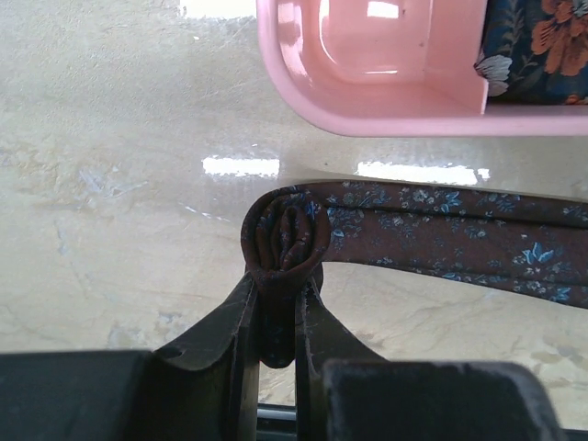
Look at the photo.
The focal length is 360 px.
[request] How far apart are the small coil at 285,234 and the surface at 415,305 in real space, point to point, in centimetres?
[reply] ~12.0 centimetres
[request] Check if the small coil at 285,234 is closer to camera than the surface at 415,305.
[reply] Yes
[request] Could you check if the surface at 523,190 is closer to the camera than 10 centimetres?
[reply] No
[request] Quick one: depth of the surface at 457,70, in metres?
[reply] Its depth is about 0.120 metres.
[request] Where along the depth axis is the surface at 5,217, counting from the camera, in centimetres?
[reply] Approximately 22.8 centimetres.
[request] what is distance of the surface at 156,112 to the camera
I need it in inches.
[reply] Its depth is about 7.5 inches.
